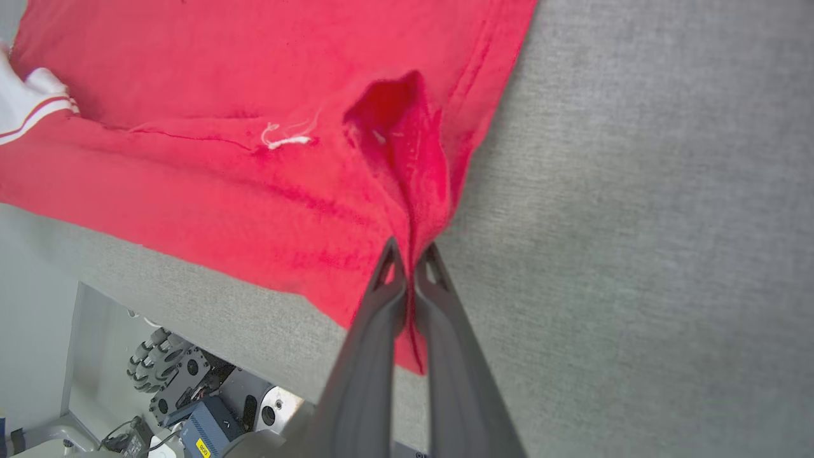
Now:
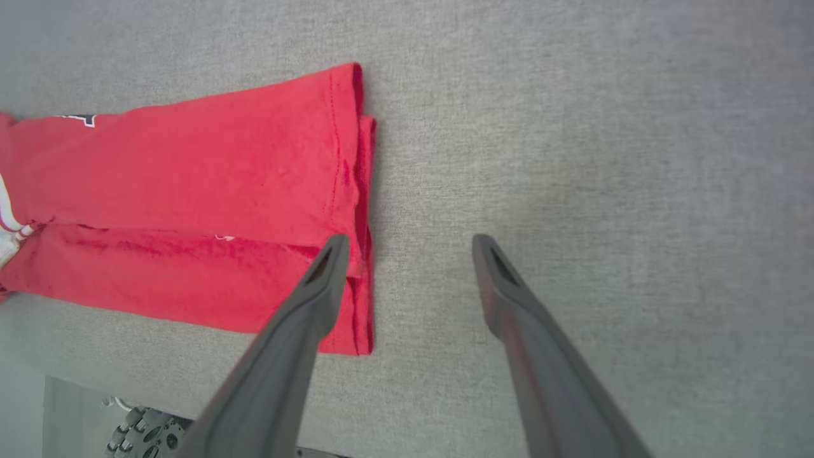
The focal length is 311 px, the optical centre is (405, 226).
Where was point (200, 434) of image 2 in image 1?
on the gripper
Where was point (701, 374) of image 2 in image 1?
out of view
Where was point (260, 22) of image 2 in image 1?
out of view
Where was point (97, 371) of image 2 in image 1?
[135, 291]
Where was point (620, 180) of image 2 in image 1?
out of view
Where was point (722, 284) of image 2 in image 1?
out of view
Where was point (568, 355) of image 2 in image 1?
on the gripper
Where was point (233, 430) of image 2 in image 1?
on the gripper
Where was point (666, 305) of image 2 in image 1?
out of view
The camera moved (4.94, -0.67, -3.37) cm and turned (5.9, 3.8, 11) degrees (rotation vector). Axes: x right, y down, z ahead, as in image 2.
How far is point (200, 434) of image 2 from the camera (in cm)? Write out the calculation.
Match in image 1: it moves with the camera, so can't triangulate
Estimated depth ≈ 5.1 cm
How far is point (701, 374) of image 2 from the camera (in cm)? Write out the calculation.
Match in image 1: out of view, so can't triangulate
Estimated depth ≈ 13.7 cm
